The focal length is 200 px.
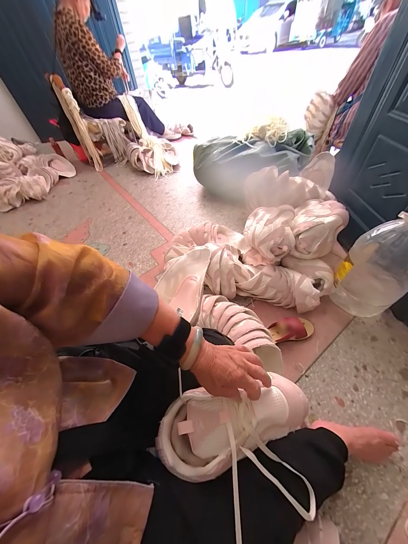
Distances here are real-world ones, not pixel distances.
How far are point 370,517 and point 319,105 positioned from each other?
1.84 meters

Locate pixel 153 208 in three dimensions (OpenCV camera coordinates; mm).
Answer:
(-348, -439, 1366)

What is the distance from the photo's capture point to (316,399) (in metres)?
0.62

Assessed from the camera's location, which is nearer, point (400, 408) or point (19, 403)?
point (19, 403)

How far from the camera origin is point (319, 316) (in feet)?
2.58

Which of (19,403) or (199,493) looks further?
(199,493)

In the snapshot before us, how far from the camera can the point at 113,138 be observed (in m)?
1.63

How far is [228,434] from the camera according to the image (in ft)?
0.99

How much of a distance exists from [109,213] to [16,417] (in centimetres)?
139.0

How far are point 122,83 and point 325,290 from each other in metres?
2.07

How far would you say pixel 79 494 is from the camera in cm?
19.8

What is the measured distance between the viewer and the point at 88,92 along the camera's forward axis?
1.43m

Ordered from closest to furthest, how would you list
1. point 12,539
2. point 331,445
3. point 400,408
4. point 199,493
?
1. point 12,539
2. point 199,493
3. point 331,445
4. point 400,408

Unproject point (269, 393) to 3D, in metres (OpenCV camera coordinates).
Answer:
(0.112, 0.207, 0.336)

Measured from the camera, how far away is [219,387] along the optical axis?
11.49 inches

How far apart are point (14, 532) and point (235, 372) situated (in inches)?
9.31

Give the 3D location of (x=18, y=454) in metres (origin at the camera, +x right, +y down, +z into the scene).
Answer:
(-0.141, 0.139, 0.151)

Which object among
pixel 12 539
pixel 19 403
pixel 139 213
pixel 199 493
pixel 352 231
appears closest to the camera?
pixel 12 539

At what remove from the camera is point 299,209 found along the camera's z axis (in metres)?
0.87

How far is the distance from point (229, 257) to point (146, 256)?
503 millimetres

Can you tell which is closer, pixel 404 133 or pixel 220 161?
pixel 404 133

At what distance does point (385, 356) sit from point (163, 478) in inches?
31.03

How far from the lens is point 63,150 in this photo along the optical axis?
1.97 metres
